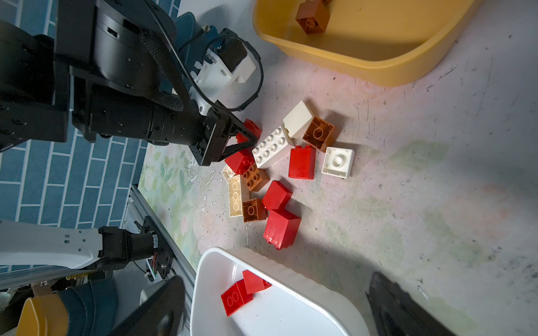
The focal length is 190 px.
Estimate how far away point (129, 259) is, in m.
0.455
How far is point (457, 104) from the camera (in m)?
0.177
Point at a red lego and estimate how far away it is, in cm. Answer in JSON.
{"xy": [236, 298], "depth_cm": 29.4}
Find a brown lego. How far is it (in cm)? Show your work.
Position in the image: (318, 135)
Endpoints: (308, 127), (333, 141)
Apparent size = √((333 - 308)² + (141 - 127)²) = 29 px
True size ≈ 3.7 cm
Depth = focal length × true size / apparent size = 190 × 3.7 / 29 = 24.2 cm
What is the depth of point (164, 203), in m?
0.527
